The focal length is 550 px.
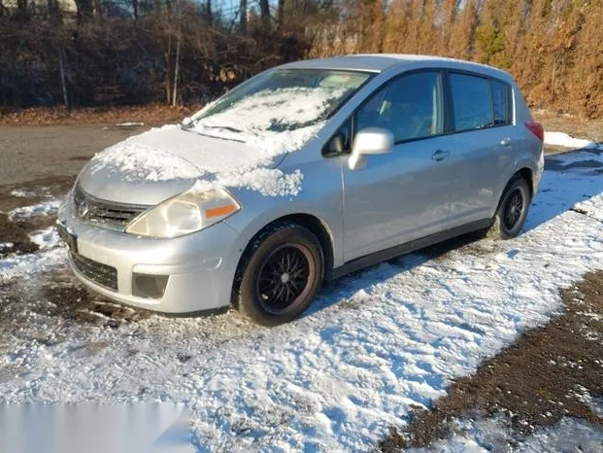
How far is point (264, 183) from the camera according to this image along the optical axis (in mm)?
3367

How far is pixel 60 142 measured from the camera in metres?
10.7

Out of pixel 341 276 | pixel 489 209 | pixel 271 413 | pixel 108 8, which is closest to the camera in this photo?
pixel 271 413

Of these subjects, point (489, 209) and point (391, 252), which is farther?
point (489, 209)

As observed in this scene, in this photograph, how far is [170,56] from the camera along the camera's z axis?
52.8 feet

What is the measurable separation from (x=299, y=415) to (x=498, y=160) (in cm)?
333

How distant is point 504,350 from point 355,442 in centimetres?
137

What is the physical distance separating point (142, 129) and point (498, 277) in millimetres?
10066

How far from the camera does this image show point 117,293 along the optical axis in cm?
331

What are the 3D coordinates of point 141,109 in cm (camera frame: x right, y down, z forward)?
(-457, -334, 1553)

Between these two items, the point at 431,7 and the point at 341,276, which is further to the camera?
the point at 431,7

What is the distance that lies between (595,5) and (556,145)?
16.3 feet

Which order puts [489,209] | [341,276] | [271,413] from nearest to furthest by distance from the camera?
[271,413], [341,276], [489,209]

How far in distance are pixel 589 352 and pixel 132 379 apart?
9.26ft

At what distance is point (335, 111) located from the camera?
12.6 ft

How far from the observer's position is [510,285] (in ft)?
14.5

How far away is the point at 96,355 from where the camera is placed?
3.24 m

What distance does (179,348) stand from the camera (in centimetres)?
336

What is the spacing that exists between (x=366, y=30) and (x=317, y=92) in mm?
18341

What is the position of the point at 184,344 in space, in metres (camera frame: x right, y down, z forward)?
(-0.73, 0.74, 3.41)

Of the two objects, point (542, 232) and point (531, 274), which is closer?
point (531, 274)

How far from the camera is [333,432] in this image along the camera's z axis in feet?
8.71

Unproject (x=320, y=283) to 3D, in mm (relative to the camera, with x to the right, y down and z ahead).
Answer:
(136, 398, 3821)
